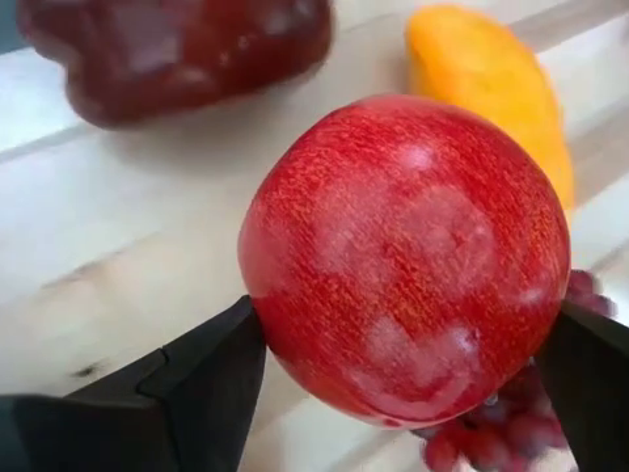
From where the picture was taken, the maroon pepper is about 10.3cm away.
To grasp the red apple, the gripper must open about 6.9cm.
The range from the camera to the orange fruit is 16.3cm.
